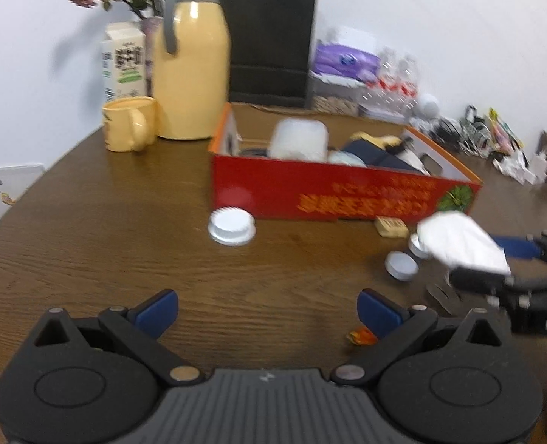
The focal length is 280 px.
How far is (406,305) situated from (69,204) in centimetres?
38.5

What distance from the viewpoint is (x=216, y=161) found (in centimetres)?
24.9

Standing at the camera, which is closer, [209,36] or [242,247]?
[242,247]

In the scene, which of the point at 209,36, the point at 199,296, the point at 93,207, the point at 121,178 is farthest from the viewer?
the point at 209,36

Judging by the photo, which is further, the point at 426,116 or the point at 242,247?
the point at 426,116

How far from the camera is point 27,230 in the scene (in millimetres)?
235

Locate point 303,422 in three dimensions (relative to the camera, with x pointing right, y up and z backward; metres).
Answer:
(0.006, -0.039, -0.044)

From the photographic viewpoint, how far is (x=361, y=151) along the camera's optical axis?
36.4 cm

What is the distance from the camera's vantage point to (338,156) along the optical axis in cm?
31.8

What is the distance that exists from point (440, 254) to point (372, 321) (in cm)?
8.5

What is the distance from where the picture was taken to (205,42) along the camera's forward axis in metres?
0.381

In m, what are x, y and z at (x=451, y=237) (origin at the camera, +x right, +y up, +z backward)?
(0.131, -0.011, -0.178)

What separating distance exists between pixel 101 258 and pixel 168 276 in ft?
0.238

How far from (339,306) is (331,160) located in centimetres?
16.8

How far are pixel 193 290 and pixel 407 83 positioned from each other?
2.335 feet

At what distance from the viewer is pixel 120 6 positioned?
0.479 metres

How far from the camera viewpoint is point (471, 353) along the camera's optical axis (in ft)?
0.186

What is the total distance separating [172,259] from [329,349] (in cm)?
15.0

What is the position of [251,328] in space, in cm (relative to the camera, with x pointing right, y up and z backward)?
(-1.5, -7.5, -18.8)

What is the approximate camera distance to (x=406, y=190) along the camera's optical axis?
0.281m

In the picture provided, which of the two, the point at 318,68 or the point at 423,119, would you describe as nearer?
the point at 318,68

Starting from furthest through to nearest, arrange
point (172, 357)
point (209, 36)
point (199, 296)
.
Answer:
point (209, 36) → point (199, 296) → point (172, 357)

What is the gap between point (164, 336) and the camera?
173 millimetres
